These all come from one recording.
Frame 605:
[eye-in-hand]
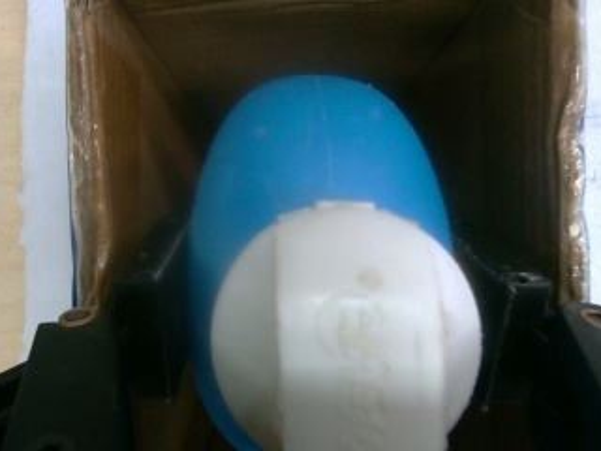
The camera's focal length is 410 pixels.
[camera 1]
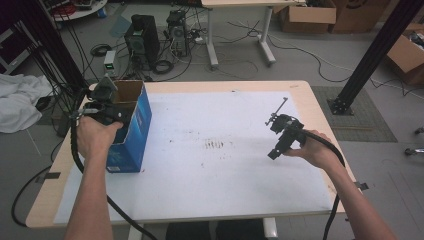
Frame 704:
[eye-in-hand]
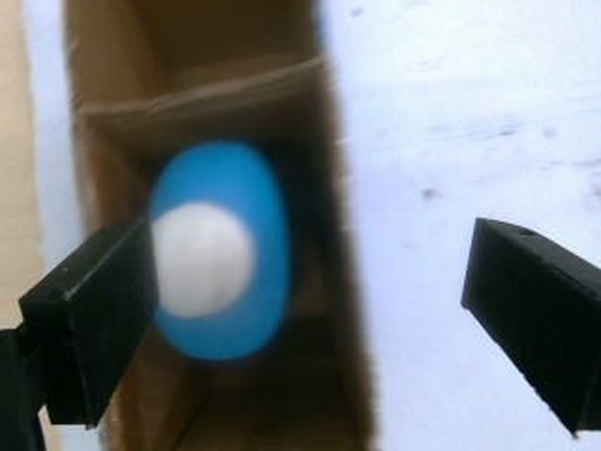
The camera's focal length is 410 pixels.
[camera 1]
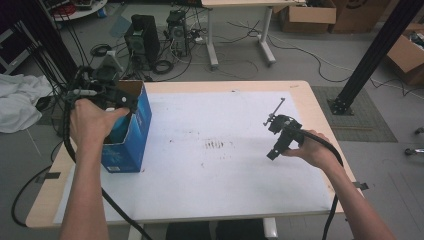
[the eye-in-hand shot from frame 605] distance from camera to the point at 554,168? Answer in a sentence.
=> Its depth is about 0.07 metres.
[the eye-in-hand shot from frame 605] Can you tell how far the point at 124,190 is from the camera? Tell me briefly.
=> Around 0.09 metres.
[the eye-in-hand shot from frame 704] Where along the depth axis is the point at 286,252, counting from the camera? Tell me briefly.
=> Looks like 0.15 metres.
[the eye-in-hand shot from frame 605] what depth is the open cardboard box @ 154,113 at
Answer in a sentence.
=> It's 0.12 metres away.
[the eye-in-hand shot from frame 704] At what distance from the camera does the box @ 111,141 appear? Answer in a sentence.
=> The camera is 0.17 metres from the box @ 111,141.
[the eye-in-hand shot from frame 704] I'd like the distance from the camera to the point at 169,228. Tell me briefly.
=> 0.10 metres, roughly.
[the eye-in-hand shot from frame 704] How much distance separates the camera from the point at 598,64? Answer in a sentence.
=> That's 0.32 metres.
